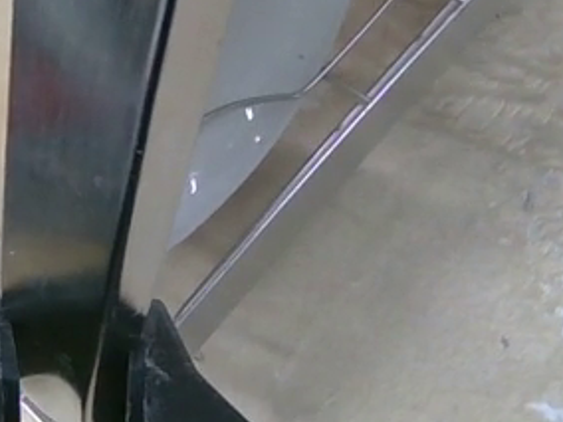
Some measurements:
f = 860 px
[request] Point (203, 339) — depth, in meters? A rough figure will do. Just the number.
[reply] 0.27
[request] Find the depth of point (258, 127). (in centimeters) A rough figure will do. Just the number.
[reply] 23
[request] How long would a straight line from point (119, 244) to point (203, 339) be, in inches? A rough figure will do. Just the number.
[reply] 7
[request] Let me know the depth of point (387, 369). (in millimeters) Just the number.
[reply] 267
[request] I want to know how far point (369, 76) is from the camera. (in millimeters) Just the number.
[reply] 299
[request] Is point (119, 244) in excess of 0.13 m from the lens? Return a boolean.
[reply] False
